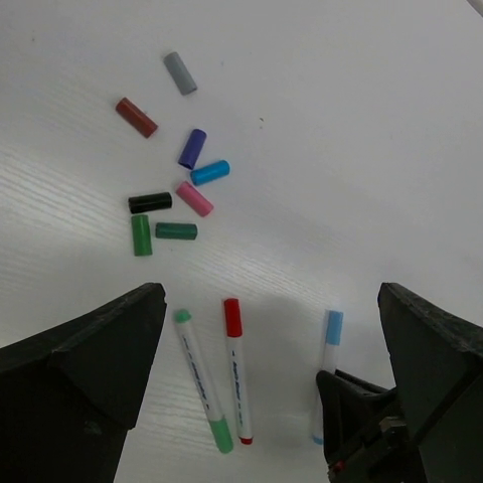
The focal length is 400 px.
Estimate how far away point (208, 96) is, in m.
0.317
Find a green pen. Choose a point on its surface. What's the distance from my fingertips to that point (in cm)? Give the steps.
Where the fingertips would meet: pixel (271, 290), depth ≈ 14.9 cm
Green pen: pixel (201, 377), depth ≈ 31.0 cm
Ahead = object depth - fingertip depth = 31.0 - 14.9 = 16.1 cm
Right of the fingertips ≈ -6.1 cm
Down from the fingertips ≈ 8.7 cm
Straight-line distance = sqrt(ahead^2 + right^2 + down^2) = sqrt(16.1^2 + (-6.1)^2 + 8.7^2) = 19.3 cm
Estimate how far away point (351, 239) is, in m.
0.382
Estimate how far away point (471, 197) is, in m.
0.461
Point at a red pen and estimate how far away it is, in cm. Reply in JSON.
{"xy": [234, 372], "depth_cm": 32.6}
